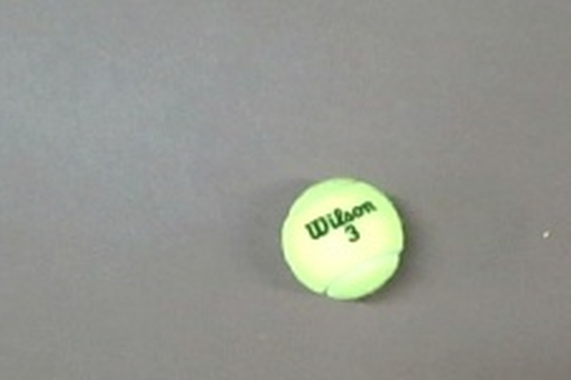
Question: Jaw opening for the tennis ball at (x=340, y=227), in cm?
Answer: I'd put it at 6.7 cm.

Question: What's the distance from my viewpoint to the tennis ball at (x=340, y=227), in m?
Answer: The tennis ball at (x=340, y=227) sits about 0.535 m away.

